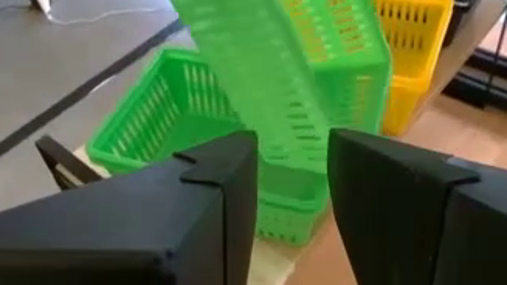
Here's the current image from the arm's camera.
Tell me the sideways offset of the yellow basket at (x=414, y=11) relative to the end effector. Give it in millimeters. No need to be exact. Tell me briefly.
131 mm right, roughly.
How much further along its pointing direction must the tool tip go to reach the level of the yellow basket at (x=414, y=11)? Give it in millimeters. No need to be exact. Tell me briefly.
Around 316 mm to go.
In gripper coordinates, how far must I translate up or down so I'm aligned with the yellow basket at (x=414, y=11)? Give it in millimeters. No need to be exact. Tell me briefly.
You'd move 41 mm down.
